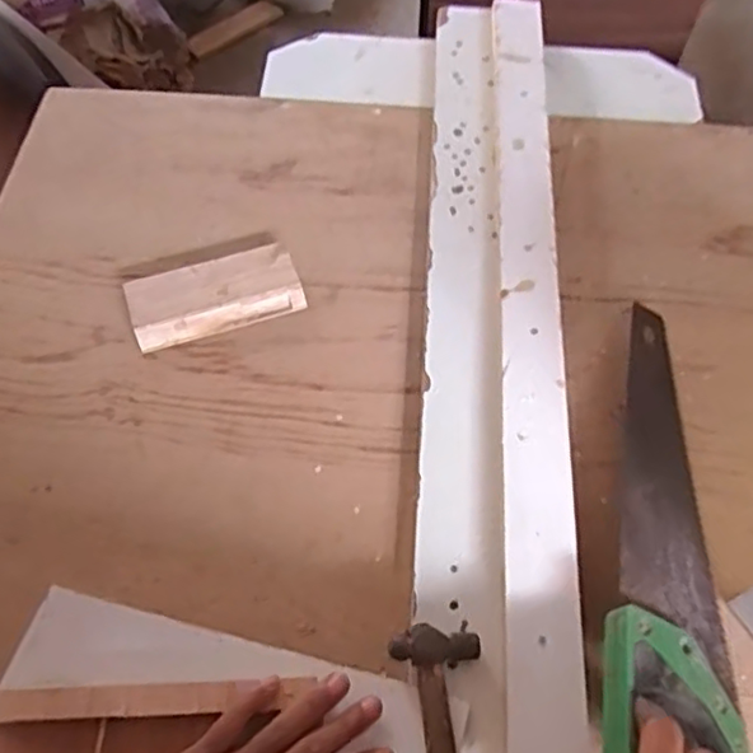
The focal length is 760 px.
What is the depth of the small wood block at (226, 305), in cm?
70.8
